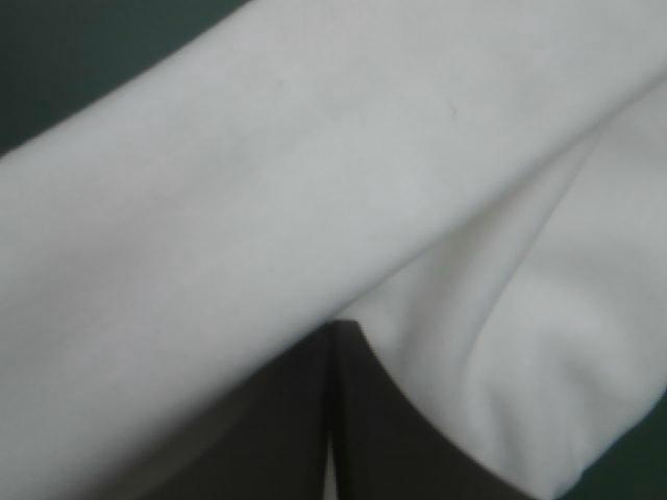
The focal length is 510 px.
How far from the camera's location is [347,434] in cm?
7.5

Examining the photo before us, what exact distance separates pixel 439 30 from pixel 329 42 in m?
0.026

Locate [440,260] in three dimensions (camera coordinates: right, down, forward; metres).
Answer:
(0.027, 0.009, 0.126)

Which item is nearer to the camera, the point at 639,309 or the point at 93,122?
the point at 93,122

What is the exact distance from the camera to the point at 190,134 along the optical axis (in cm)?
10.0

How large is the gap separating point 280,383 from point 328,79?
0.062 metres

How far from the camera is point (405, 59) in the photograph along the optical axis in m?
0.113

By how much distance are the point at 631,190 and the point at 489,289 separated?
4.9cm

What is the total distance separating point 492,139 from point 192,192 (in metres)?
0.067

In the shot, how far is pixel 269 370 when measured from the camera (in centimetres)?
11.7

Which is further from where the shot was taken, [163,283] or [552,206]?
[552,206]

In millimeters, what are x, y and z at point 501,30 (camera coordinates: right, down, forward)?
(40, -45, 120)

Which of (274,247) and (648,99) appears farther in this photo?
(648,99)

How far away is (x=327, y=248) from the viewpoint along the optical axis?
0.345ft

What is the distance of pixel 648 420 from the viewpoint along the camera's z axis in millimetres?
143

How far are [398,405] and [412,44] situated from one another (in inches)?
2.99

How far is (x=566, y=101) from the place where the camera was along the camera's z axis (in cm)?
12.2

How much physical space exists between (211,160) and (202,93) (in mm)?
13

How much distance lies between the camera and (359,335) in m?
0.108

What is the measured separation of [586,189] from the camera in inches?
5.33

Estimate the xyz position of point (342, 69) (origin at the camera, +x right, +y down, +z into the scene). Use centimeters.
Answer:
(0.3, -3.3, 11.0)
